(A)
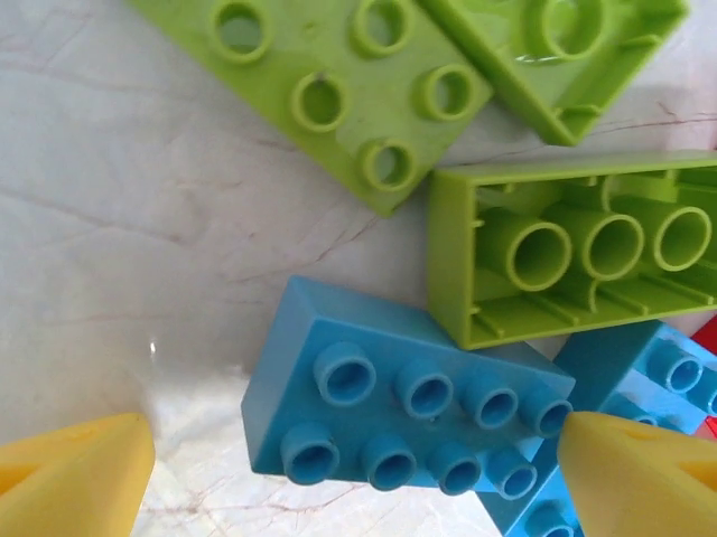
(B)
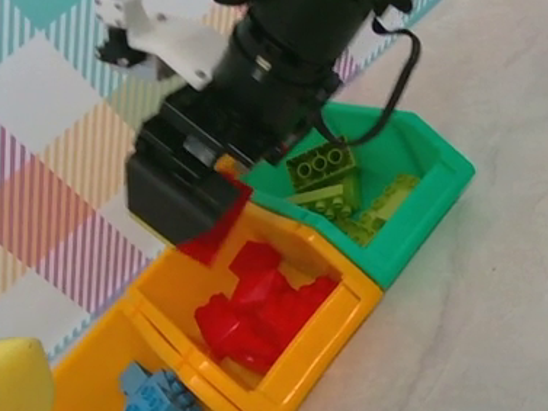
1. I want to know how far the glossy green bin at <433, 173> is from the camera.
42.7 centimeters
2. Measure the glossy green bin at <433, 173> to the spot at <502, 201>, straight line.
5.8 centimeters
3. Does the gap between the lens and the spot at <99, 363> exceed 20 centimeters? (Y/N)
Y
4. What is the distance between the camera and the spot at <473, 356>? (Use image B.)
36.2 centimeters
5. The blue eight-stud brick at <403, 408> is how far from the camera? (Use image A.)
7.9 centimeters
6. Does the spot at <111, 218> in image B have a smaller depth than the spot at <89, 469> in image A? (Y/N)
N
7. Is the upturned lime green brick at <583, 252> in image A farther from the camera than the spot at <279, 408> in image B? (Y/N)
N
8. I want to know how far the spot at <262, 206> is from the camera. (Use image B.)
46.6 centimeters
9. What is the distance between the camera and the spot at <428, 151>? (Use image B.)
44.2 centimeters
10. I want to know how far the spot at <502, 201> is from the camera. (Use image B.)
42.8 centimeters
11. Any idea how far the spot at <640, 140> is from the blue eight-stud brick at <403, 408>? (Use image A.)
8.3 centimeters
